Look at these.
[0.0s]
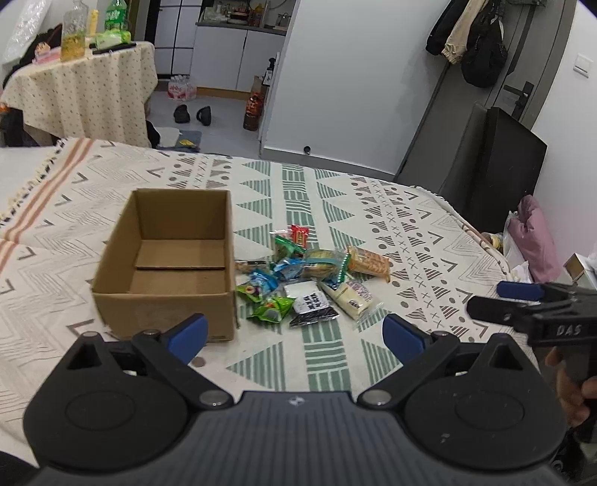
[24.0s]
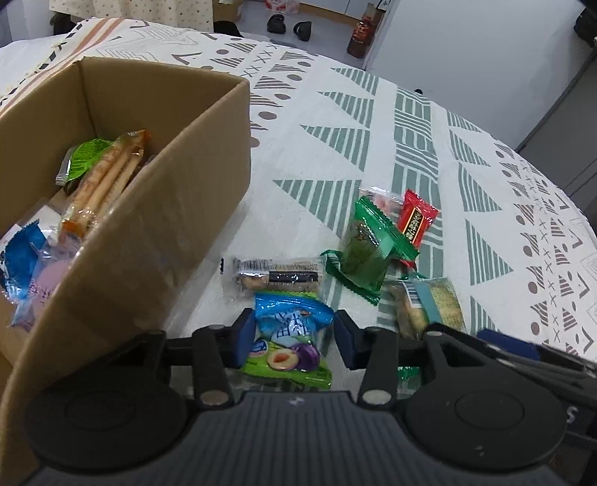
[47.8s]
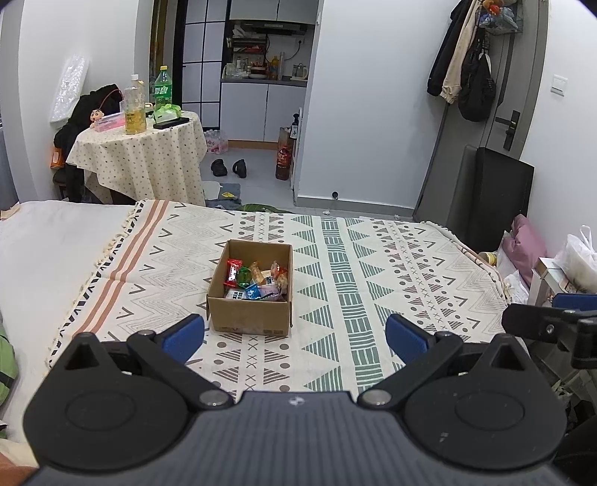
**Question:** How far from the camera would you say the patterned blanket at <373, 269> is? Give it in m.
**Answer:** 0.762 m

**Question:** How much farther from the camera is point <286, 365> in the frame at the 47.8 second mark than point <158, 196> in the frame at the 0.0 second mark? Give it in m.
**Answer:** 0.102 m

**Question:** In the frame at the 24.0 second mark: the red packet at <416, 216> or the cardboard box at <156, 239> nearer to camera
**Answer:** The cardboard box

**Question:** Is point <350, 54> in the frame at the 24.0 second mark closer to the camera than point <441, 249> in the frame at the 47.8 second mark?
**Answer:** No

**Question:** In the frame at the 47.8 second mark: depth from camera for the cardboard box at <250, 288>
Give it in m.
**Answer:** 0.580 m

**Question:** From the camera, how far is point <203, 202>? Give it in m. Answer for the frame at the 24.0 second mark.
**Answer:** 0.124 m

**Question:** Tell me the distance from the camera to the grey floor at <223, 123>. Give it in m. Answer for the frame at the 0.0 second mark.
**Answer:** 1.922 m

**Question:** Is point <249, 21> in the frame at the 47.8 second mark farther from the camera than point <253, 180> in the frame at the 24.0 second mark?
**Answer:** Yes

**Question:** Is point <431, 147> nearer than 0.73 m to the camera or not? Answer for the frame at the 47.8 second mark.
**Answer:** No

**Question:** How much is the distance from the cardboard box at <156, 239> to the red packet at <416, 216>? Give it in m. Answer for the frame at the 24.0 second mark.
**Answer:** 0.195 m

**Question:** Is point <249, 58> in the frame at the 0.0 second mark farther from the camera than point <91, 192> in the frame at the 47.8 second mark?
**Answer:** Yes

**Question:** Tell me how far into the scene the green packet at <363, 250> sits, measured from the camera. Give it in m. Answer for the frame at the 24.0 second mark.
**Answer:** 0.167 m

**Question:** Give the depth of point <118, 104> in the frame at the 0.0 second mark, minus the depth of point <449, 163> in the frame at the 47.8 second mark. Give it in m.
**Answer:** -0.906 m

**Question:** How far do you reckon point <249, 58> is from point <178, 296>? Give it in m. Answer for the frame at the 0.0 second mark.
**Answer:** 2.670 m

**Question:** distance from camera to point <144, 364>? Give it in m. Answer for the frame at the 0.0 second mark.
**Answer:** 0.078 m

